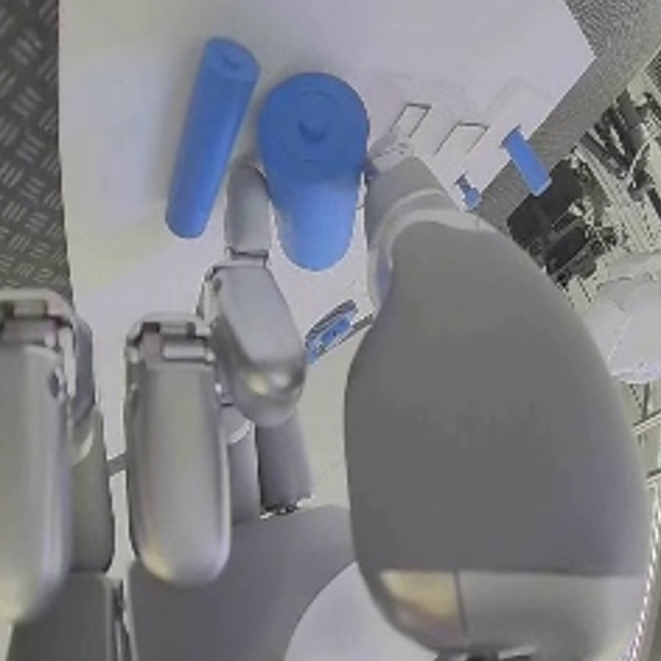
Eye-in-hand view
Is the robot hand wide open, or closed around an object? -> Closed around an object
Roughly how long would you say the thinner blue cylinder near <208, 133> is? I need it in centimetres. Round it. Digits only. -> 5
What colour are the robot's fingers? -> Silvery grey
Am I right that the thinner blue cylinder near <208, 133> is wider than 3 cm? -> no
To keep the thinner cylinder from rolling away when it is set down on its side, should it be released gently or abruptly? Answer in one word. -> Gently
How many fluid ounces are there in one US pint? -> There are 16 US fluid ounces in one US pint.
